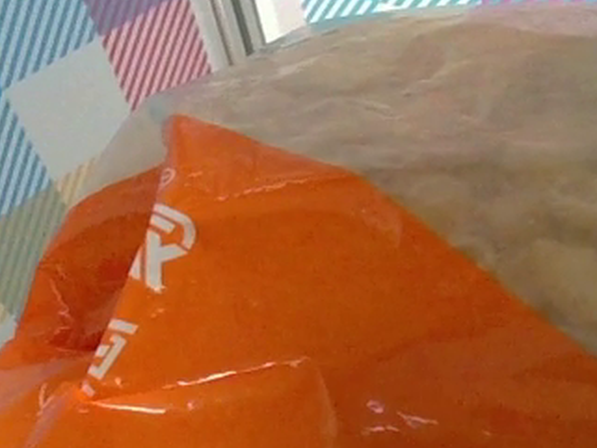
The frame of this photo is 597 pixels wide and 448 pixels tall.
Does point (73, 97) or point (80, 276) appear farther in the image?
point (73, 97)

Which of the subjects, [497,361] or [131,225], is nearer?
[497,361]

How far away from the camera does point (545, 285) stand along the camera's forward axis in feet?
0.321

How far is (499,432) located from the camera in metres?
0.087

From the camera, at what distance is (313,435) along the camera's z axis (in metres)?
0.089

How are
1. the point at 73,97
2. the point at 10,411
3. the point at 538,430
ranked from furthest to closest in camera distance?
the point at 73,97
the point at 10,411
the point at 538,430

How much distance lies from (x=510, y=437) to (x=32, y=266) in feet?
1.942

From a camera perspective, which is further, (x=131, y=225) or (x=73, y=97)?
(x=73, y=97)

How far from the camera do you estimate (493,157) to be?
10.9cm

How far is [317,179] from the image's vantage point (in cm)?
9.7

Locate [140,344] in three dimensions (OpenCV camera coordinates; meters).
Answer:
(-0.019, 0.015, 0.090)

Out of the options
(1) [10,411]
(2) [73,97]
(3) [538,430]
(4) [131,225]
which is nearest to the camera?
(3) [538,430]

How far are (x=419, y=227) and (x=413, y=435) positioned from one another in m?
0.027

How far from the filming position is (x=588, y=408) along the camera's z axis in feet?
0.286

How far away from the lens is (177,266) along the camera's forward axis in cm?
9.2

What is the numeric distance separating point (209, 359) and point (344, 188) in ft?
0.093

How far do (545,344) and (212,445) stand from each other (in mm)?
44

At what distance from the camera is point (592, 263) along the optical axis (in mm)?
99

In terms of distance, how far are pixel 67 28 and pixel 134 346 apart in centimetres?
52.8

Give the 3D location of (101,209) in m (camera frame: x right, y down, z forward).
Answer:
(-0.039, -0.003, 0.145)

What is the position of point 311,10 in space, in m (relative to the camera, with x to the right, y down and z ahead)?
(0.010, -0.166, 0.581)

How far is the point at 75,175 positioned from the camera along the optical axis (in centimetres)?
61.8
